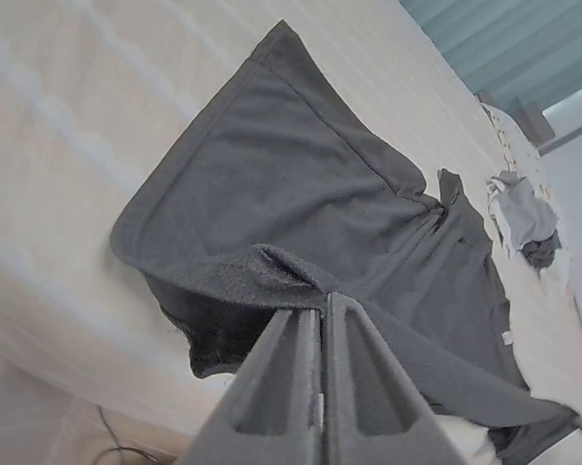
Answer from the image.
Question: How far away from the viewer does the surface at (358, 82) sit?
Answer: About 481 mm.

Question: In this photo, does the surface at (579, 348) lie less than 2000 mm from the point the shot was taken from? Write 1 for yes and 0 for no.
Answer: 1

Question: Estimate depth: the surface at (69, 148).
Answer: Estimated at 173 mm.

